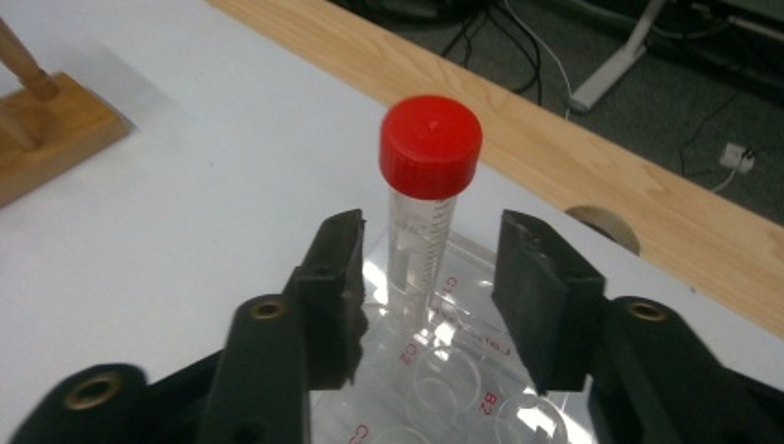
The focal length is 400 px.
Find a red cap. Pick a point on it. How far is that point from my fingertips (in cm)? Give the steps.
Where the fingertips would meet: pixel (423, 245), depth ~ 11.2 cm
Red cap: pixel (431, 130), depth ~ 8.0 cm
Ahead = object depth - fingertip depth = 8.0 - 11.2 = -3.2 cm
Right of the fingertips ~ -0.1 cm
Down from the fingertips ~ -2.5 cm
Total distance = sqrt(ahead**2 + right**2 + down**2) = sqrt((-3.2)**2 + (-0.1)**2 + (-2.5)**2) = 4.1 cm
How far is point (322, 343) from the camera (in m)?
0.074
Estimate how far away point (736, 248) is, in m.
0.239
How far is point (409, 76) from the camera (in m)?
0.324
